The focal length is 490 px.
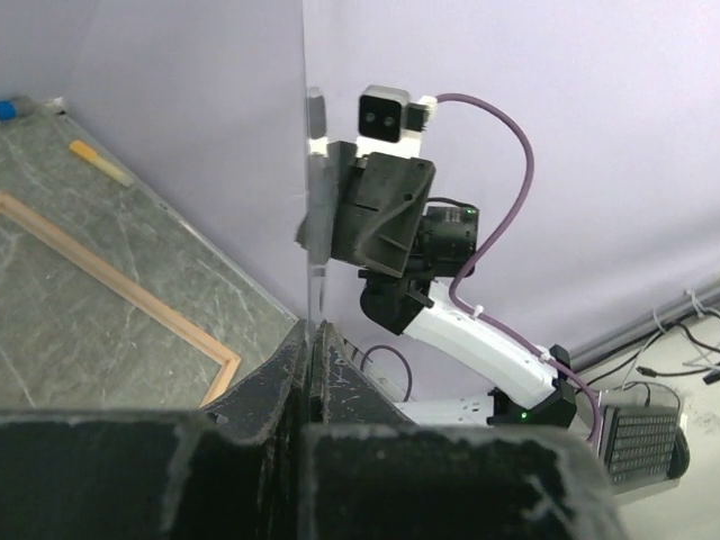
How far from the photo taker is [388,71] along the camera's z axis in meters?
0.727

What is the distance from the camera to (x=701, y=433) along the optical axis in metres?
1.165

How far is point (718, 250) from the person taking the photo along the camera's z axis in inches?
28.71

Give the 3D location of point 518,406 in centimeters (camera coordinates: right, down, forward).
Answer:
(18.6, 16.1, 57.8)

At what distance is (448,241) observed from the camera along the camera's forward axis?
1.581ft

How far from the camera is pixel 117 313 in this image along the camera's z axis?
71.5cm

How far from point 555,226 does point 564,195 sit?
0.174ft

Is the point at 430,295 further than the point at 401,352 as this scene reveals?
No

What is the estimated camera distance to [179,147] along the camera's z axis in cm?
88.7

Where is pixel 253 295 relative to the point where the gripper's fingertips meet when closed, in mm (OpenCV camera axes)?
(-191, 30, 777)

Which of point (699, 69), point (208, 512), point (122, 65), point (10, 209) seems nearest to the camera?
point (208, 512)

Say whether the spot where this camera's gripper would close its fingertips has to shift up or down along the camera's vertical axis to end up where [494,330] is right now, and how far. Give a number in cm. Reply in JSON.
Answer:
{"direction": "down", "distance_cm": 5.0}

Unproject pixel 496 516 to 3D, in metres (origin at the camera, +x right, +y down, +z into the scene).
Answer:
(0.009, 0.015, 0.030)

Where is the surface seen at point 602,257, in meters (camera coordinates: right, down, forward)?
(0.382, -0.020, 0.781)

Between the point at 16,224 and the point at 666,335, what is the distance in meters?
1.019

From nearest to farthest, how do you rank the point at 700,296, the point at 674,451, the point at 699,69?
1. the point at 699,69
2. the point at 700,296
3. the point at 674,451

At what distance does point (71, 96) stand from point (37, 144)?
155mm

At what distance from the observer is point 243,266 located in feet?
3.174

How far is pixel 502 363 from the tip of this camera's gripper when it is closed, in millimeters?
442

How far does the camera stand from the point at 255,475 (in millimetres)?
46

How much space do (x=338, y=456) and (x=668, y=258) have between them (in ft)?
2.830

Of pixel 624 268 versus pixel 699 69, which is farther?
pixel 624 268

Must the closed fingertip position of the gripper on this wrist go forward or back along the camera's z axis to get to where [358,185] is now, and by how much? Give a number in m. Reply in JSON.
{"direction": "forward", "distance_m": 0.275}

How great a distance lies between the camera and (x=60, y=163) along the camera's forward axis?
0.799 metres

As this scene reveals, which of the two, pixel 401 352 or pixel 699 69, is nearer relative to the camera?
pixel 699 69

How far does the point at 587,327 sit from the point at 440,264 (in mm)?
479

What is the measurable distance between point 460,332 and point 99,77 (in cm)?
78.5
